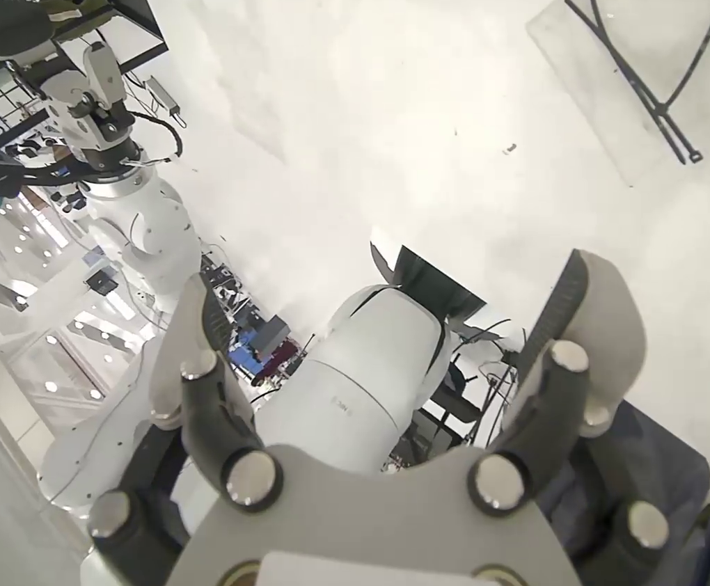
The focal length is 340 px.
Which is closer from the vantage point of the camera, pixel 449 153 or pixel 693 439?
pixel 449 153

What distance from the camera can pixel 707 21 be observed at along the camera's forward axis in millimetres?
108

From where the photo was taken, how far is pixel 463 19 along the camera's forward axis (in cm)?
17.3

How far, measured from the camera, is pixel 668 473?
1.637 feet

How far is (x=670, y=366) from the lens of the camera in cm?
27.0

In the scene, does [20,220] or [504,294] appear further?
[20,220]

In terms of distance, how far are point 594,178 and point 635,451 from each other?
56.8cm

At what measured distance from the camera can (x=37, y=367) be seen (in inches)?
193.26

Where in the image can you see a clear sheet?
(613, 109)

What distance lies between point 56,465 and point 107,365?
572.1 cm

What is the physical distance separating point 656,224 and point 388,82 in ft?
0.682

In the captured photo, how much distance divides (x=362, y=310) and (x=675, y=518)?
1.874 ft

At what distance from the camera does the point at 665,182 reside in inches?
6.65

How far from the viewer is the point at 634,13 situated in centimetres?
12.3

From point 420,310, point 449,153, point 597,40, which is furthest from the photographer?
point 420,310

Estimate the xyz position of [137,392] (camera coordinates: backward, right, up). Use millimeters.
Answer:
(-510, -318, -148)

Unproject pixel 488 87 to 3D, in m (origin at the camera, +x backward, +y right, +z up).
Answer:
(-0.195, 0.087, 0.131)

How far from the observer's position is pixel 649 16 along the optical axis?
0.395 feet
